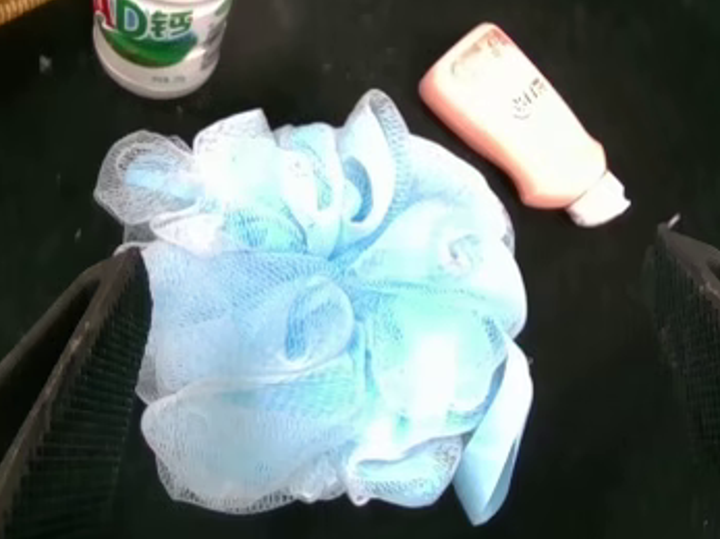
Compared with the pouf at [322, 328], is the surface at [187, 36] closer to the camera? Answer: Nope.
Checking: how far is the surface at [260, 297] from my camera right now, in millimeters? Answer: 186 millimeters.
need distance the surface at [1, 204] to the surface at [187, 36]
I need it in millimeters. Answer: 95 millimeters.
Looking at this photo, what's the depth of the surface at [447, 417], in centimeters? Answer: 20.0 centimeters.
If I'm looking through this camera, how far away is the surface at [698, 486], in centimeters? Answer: 32.5 centimeters.
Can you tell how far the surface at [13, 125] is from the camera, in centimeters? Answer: 26.1 centimeters.
